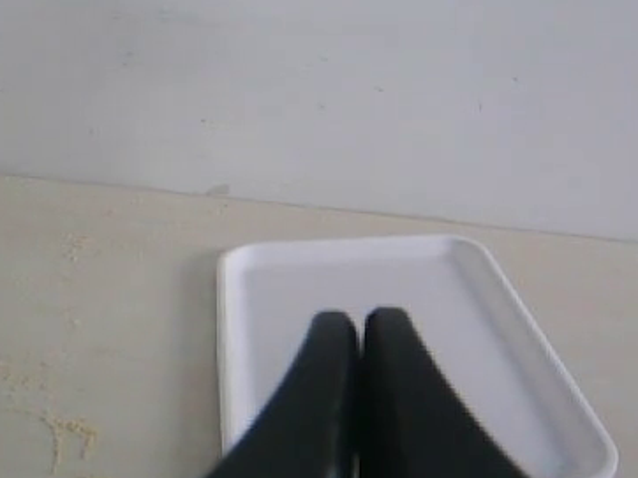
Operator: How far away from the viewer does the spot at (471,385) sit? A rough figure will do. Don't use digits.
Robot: Fifty-two centimetres
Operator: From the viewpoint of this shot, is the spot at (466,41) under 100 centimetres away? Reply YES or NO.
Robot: YES
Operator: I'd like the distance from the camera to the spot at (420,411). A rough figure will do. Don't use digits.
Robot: Nine centimetres
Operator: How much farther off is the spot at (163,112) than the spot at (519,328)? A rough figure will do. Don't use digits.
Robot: Fifteen centimetres
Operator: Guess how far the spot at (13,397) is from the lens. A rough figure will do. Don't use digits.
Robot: Fifty centimetres
